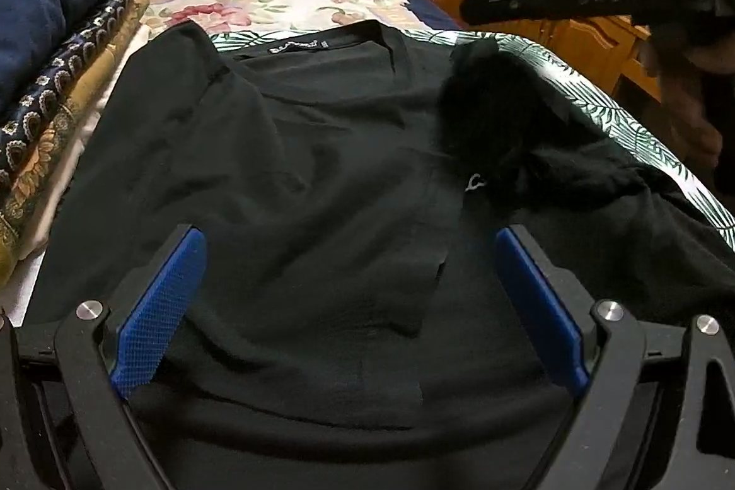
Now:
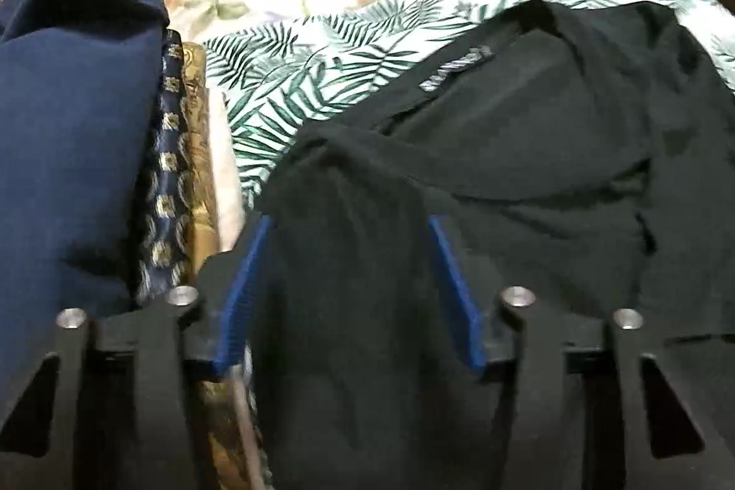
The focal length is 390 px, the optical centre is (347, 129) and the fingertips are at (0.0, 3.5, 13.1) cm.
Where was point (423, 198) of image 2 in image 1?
[239, 82]
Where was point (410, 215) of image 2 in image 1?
[223, 88]
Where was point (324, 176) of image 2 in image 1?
[182, 39]
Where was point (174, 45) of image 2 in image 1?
out of view
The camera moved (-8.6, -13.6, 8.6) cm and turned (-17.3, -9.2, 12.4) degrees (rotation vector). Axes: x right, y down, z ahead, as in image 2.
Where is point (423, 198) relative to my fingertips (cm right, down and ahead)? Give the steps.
Match in image 1: (239, 82)
Lens distortion: small
Corrected for the turn = (239, 82) rotated by (17.3, 9.2, -12.4) degrees = (278, -22)
Disparity in y = -22 − 198 = -220 px
Pixels from centre = -22 − 129 = -151 px
Depth = (focal length × move down − pixels from centre × move ahead) ÷ disparity = (390 × (-13.6) − (-151) × 8.6) ÷ (-220) = (-5304 − (-1298.6)) ÷ (-220) = -4005.4 ÷ (-220) = 18.2 cm
Right of the camera ≈ 3.7 cm
Down from the camera ≈ 3.3 cm
Offset = (right, down, depth) − fingertips = (3.7, 3.3, 18.2) − (0.0, 3.5, 13.1) = (3.7, -0.2, 5.1) cm
Between the fingers? no
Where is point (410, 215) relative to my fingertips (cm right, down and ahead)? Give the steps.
Match in image 1: (223, 88)
Lens distortion: small
Corrected for the turn = (223, 88) rotated by (17.3, 9.2, -12.4) degrees = (264, -11)
Disparity in y = -11 − 215 = -226 px
Pixels from centre = -11 − 129 = -140 px
Depth = (focal length × move down − pixels from centre × move ahead) ÷ disparity = (390 × (-13.6) − (-140) × 8.6) ÷ (-226) = (-5304 − (-1204)) ÷ (-226) = -4100 ÷ (-226) = 18.1 cm
Right of the camera = (x − centre x) × depth ÷ focal length = (410 − 347) × 18.1 ÷ 390 = 2.9 cm
Down from the camera = (y − centre y) × depth ÷ focal length = (215 − 129) × 18.1 ÷ 390 = 4.0 cm
Offset = (right, down, depth) − fingertips = (2.9, 4.0, 18.1) − (0.0, 3.5, 13.1) = (2.9, 0.5, 5.0) cm
Between the fingers? no
